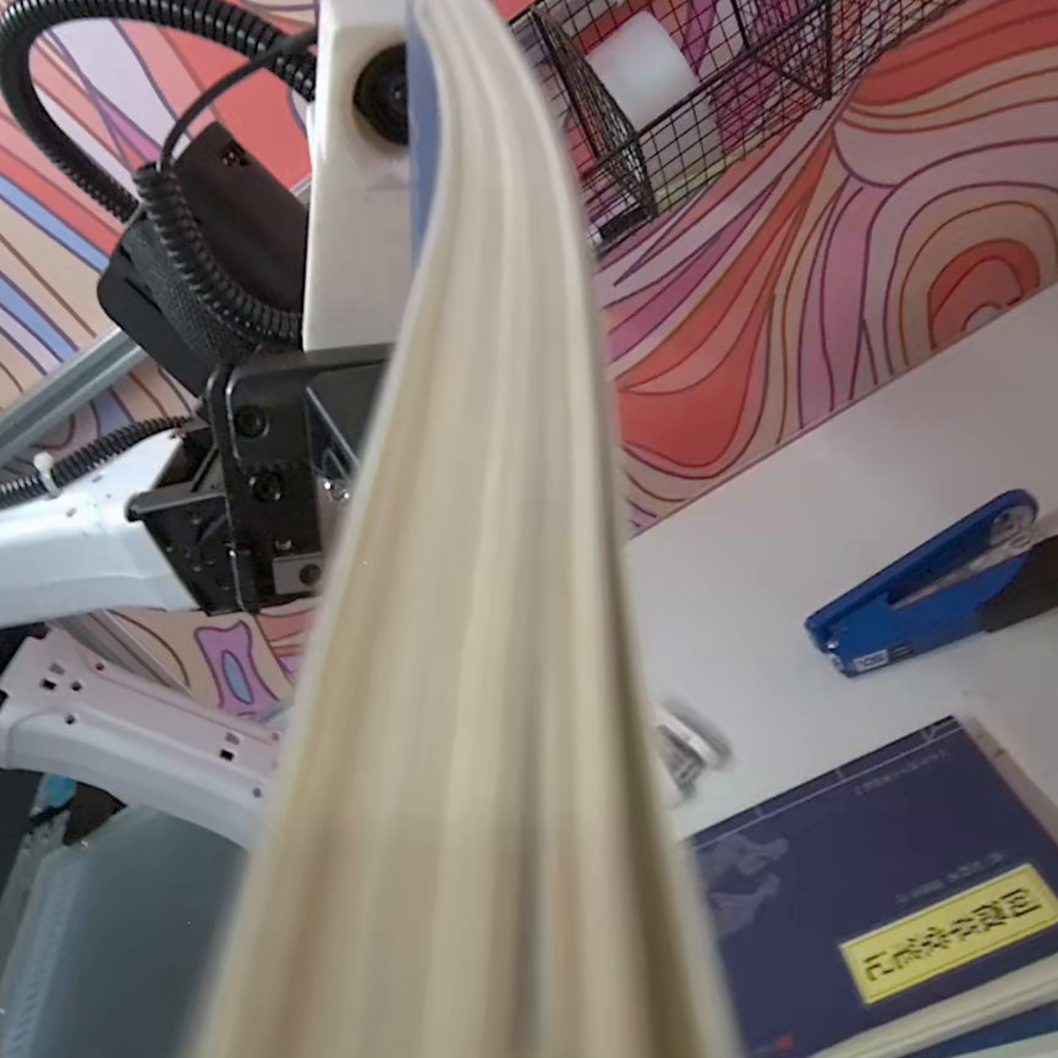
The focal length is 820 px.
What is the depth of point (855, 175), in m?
0.67
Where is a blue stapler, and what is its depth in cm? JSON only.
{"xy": [981, 577], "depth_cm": 49.7}
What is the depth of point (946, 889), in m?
0.41
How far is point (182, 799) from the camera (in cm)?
45.8
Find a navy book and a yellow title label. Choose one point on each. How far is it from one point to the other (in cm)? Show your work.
Navy book: at (908, 914), depth ~ 40.8 cm
Yellow title label: at (1006, 909), depth ~ 38.4 cm
Gap in the image plane ~ 3.5 cm
Depth gap = 40.8 - 38.4 = 2.4 cm
Total distance = sqrt(gap in the image plane**2 + depth gap**2) = sqrt(3.5**2 + 2.4**2) = 4.2 cm
